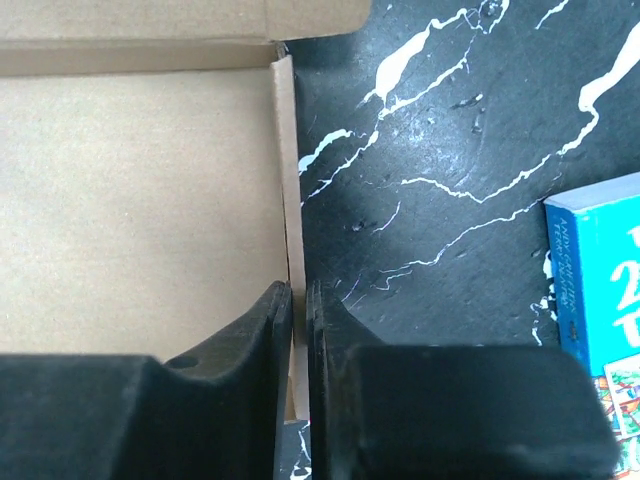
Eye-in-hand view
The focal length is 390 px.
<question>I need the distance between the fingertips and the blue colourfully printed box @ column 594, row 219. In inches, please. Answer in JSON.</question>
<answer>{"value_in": 4.1}</answer>
